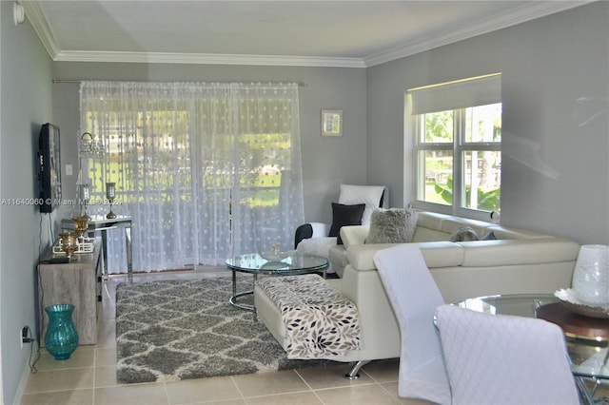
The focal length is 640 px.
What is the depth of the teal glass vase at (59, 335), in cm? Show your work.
Edge pixels: (60, 304), (60, 360)
Real size: about 37.1 cm
Size in pixels = 360 - 304 = 56 px
Depth = focal length * real size / size in pixels = 640 * 37.1 / 56 = 424.0 cm
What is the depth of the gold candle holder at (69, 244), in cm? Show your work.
Edge pixels: (66, 232), (70, 260)
Real size: about 21.3 cm
Size in pixels = sqrt((70 - 66)^2 + (260 - 232)^2) = 28 px
Depth = focal length * real size / size in pixels = 640 * 21.3 / 28 = 486.9 cm
